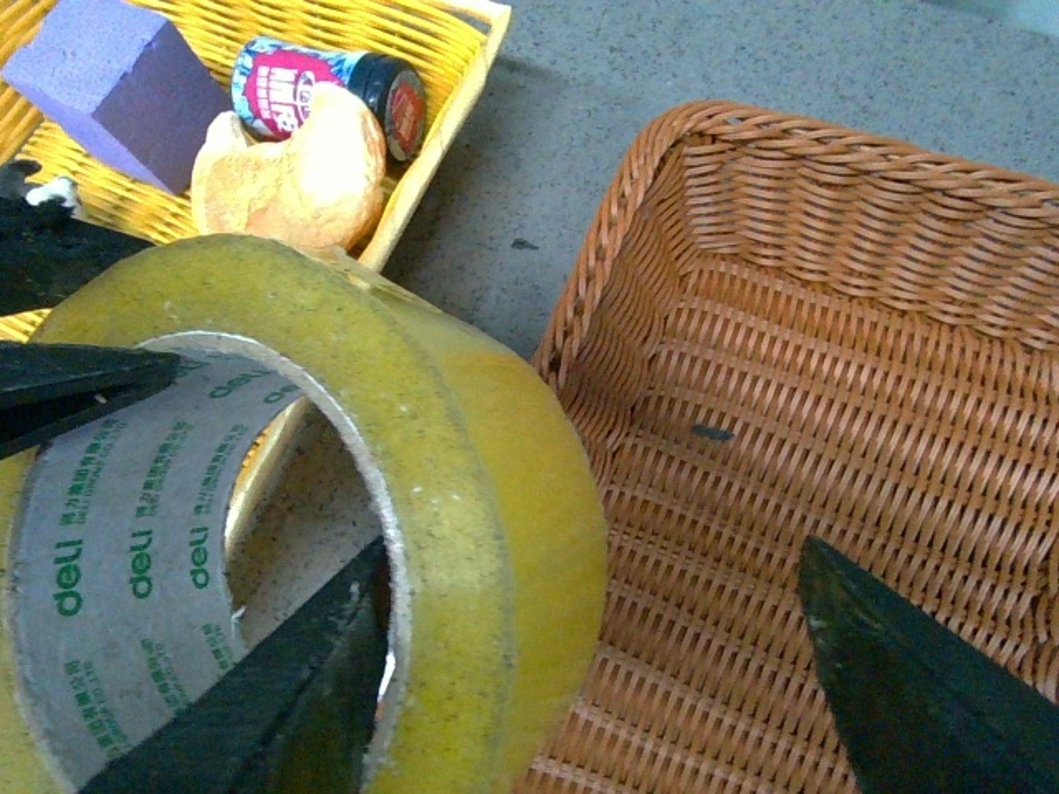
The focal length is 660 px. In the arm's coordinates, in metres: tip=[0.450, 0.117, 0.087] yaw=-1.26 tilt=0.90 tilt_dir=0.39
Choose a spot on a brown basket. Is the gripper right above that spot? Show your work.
Brown basket: at (793, 182)
Spot straight below the gripper: (582, 552)
Gap right in the image ≈ 0.086 m
Gap up in the image ≈ 0.167 m
Image right, in the arm's axes = (cos(yaw), sin(yaw)) = (cos(-1.26), sin(-1.26)) = (0.306, -0.952)
Image up, in the arm's axes = (-sin(yaw), cos(yaw)) = (0.952, 0.306)
Move = gap right × image right + gap up × image up = 0.086 × (0.306, -0.952) + 0.167 × (0.952, 0.306) = (0.185, -0.031) m
Target = tip + move = (0.450, 0.117) + (0.185, -0.031) = (0.635, 0.086) m
Distance to move = √(0.185² + (-0.031)²) = 0.188 m
Lined up (within 0.02 m)? 0.188 ≥ 0.02, so no
